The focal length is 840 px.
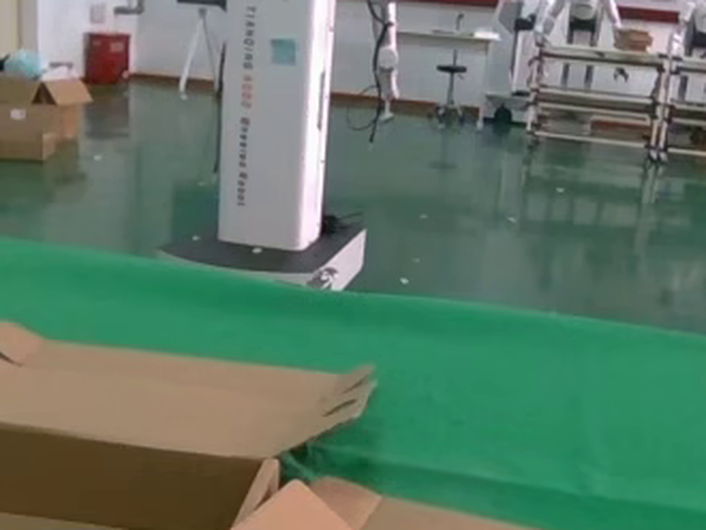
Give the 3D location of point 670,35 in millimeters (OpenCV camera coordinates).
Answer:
(2276, -1648, 5817)

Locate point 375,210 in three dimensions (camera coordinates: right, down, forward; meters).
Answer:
(0.115, -0.271, 4.149)

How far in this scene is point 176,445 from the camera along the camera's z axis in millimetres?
463

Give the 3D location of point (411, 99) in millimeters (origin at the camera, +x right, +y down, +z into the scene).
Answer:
(472, -1317, 6615)

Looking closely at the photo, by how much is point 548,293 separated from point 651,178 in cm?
232.3

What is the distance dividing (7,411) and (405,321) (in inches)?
14.51

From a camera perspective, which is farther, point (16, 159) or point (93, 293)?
point (16, 159)

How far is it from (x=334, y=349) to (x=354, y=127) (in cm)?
536.9

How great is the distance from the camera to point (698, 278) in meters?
3.478

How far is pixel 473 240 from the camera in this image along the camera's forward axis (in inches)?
149.39

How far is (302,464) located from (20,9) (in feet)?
21.387

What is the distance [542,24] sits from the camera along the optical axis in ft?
18.880

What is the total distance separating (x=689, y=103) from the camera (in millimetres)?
5582

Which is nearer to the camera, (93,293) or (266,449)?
(266,449)

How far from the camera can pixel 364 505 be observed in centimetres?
48.3

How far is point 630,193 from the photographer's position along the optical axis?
477.6 cm

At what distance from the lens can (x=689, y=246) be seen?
12.789 feet

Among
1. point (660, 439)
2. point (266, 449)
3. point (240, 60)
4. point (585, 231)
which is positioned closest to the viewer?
point (266, 449)

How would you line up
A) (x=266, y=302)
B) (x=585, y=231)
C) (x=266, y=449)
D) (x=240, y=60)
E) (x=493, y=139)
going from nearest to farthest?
(x=266, y=449), (x=266, y=302), (x=240, y=60), (x=585, y=231), (x=493, y=139)

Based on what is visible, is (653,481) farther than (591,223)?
No

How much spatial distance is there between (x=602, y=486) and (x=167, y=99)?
6549 mm

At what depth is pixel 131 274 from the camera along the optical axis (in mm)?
853

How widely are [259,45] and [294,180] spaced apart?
41.2cm
